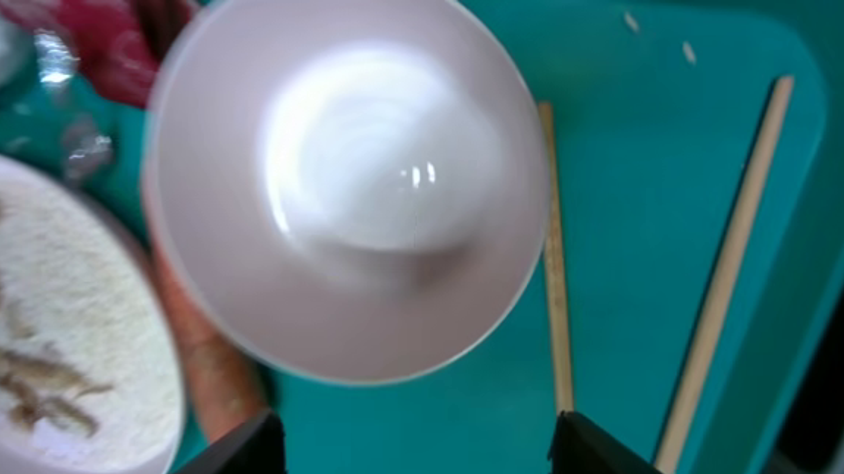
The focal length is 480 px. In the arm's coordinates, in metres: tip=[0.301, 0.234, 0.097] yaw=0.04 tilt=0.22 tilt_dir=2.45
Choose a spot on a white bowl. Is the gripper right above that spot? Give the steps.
White bowl: pixel (348, 166)
Spot straight below the gripper: (455, 296)
Gap right in the image ≈ -0.043 m
Gap up in the image ≈ 0.045 m
Image right, in the arm's axes = (cos(yaw), sin(yaw)) = (cos(0.04), sin(0.04)) = (0.999, 0.040)
Image up, in the arm's axes = (-sin(yaw), cos(yaw)) = (-0.040, 0.999)
Move = gap right · image right + gap up · image up = -0.043 · (0.999, 0.040) + 0.045 · (-0.040, 0.999) = (-0.045, 0.043) m
New position = tip + move = (0.301, 0.234) + (-0.045, 0.043) = (0.256, 0.277) m
Distance to move = √((-0.045)² + 0.043²) = 0.062 m
Lined up (within 0.02 m)? 0.062 ≥ 0.02, so no
